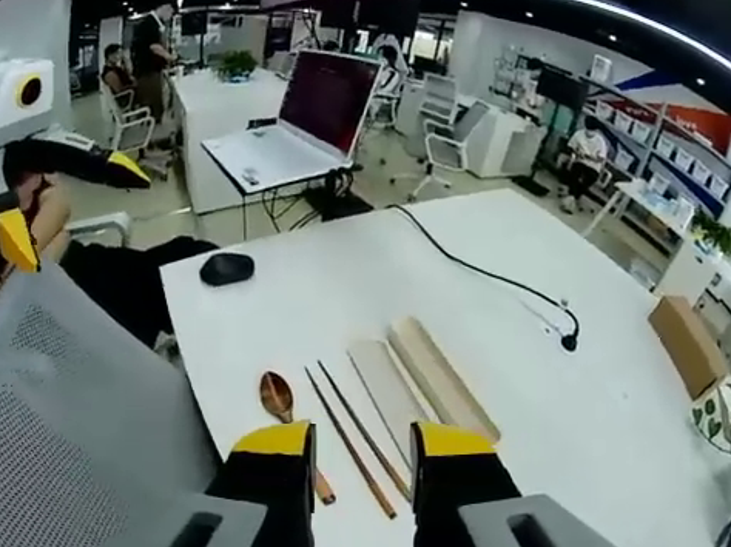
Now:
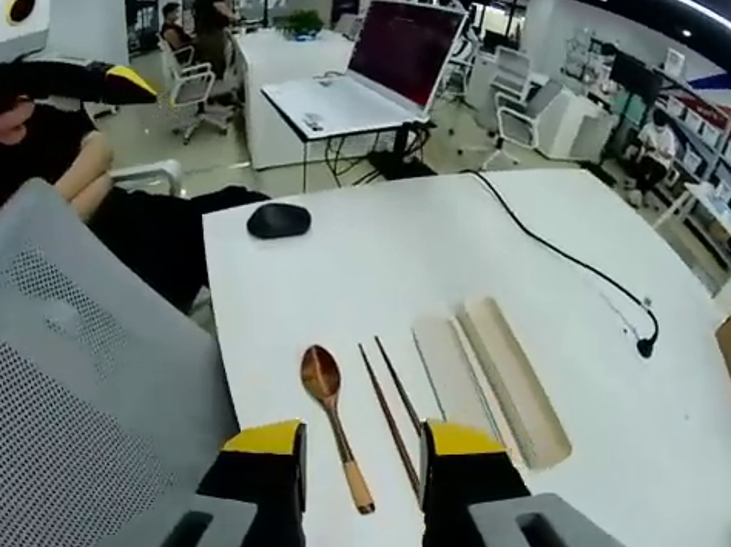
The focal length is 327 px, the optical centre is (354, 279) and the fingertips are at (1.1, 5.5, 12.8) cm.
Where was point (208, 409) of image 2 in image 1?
[181, 432]
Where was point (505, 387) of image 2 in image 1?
[434, 392]
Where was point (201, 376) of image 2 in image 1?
[174, 406]
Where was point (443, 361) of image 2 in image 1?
[378, 375]
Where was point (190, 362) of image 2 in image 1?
[165, 395]
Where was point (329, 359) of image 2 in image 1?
[281, 382]
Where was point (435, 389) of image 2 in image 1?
[374, 399]
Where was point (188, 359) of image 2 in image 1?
[163, 393]
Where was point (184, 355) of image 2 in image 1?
[159, 390]
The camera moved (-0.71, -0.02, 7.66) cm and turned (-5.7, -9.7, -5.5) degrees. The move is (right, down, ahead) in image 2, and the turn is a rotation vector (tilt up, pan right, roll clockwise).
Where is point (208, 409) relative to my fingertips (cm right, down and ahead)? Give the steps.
Same point in image 1: (181, 432)
Lens distortion: too large to triangulate
Depth by eye ≈ 30.1 cm
Right of the camera ≈ -15.4 cm
Down from the camera ≈ 13.7 cm
From the fingertips = (right, down, depth) - fingertips = (-15.4, 13.7, 30.1) - (1.1, 5.5, 12.8) = (-16.5, 8.2, 17.3) cm
Between the fingers? no
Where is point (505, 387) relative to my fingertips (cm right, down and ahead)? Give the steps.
Same point in image 1: (434, 392)
Lens distortion: too large to triangulate
Depth by eye ≈ 33.0 cm
Right of the camera ≈ 17.1 cm
Down from the camera ≈ 12.4 cm
From the fingertips = (right, down, depth) - fingertips = (17.1, 12.4, 33.0) - (1.1, 5.5, 12.8) = (16.0, 6.9, 20.2) cm
Between the fingers? no
